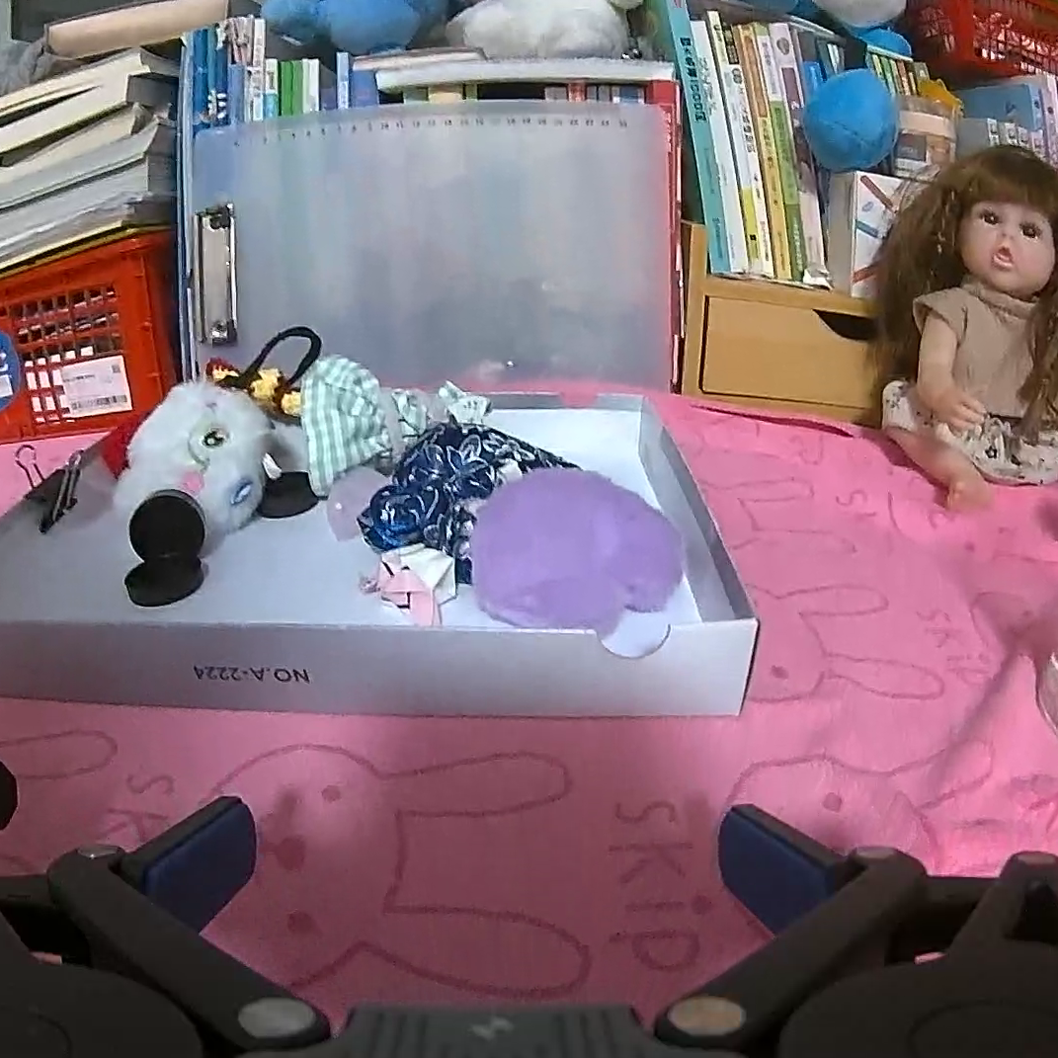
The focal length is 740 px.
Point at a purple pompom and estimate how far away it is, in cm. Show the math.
Position in the image: (565, 550)
Endpoints: (471, 538), (683, 564)
Size in the image = √((683 − 471)² + (564 − 538)²) = 214 px
Actual size ≈ 7.5 cm
Distance = focal length × actual size / size in the image = 740 × 7.5 / 214 = 25.9 cm
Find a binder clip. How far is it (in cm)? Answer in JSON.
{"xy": [55, 492], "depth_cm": 30.6}
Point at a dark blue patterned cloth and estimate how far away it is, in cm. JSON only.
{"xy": [455, 465], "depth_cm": 29.3}
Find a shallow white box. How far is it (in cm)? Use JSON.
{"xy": [11, 630], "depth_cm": 20.3}
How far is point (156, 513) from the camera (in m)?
0.282
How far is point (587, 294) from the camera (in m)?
0.440
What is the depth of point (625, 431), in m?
0.386
